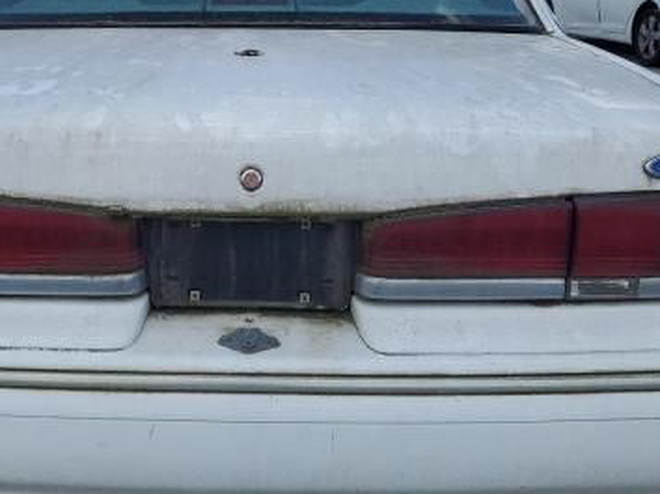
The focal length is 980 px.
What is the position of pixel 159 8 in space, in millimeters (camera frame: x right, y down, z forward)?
(-425, -597, 2410)

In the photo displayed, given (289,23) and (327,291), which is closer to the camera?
(327,291)

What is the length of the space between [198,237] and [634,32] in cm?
998

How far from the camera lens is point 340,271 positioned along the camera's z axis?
66.0 inches

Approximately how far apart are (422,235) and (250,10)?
994mm

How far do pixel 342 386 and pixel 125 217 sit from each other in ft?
1.46

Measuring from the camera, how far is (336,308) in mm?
1696

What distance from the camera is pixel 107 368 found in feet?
5.09

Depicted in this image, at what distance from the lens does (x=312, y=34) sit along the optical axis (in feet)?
7.34

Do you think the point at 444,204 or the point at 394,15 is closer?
the point at 444,204

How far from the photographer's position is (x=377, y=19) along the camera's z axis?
2373mm

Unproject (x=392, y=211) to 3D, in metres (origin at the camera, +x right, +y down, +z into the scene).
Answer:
(0.10, -0.06, 1.61)

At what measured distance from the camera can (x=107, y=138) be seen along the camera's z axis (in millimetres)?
1552

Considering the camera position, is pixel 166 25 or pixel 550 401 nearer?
pixel 550 401

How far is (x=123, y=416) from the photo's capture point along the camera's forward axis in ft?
5.09

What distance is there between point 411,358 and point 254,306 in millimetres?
284

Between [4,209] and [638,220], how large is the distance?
1.04 m

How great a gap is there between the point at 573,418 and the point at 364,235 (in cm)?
44

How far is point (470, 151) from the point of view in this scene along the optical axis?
1605 millimetres

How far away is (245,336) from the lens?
1.63 metres

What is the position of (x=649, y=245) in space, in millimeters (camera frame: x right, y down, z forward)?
(521, -4, 1666)
